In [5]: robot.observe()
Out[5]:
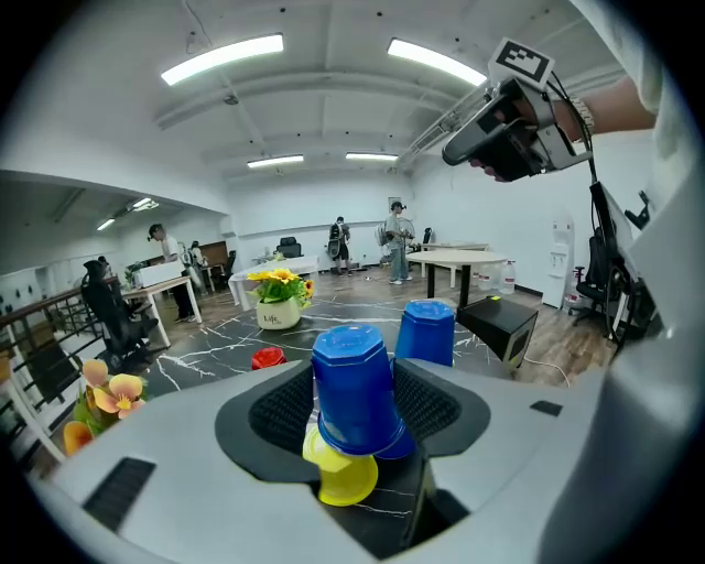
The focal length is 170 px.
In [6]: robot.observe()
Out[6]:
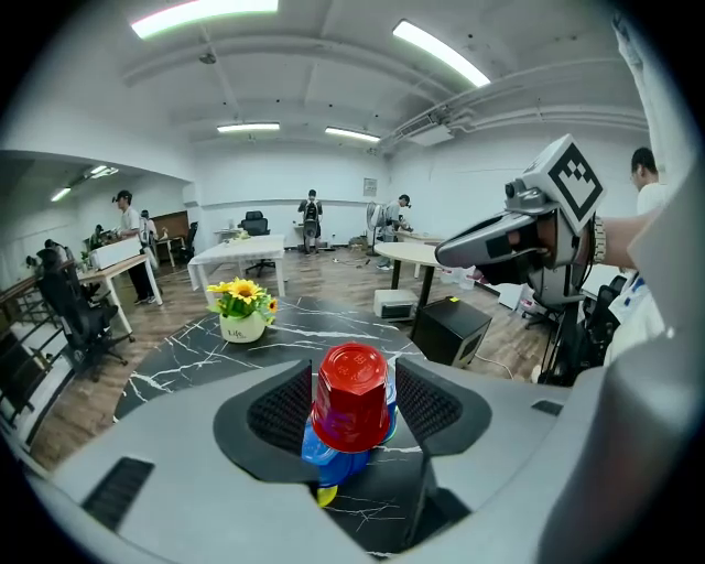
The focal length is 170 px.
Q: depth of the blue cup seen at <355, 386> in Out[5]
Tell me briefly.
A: The depth is 9 cm.
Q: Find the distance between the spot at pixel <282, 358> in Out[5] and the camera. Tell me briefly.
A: Depth: 21 cm.
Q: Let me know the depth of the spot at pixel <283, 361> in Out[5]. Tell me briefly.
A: Estimated at 21 cm.
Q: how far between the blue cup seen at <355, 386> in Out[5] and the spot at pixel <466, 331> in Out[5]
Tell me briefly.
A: 39 cm
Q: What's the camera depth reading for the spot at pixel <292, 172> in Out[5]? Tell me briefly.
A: Depth: 432 cm.
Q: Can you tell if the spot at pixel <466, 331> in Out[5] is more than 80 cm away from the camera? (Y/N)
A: N
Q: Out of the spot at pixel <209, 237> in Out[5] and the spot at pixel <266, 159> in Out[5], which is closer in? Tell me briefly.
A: I'd say the spot at pixel <266, 159> in Out[5].
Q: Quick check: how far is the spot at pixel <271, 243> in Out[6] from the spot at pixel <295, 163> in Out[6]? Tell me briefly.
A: approx 375 cm
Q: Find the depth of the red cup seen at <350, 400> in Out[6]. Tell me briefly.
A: Its depth is about 8 cm.
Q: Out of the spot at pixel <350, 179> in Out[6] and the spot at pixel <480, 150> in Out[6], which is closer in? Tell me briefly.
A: That would be the spot at pixel <480, 150> in Out[6].
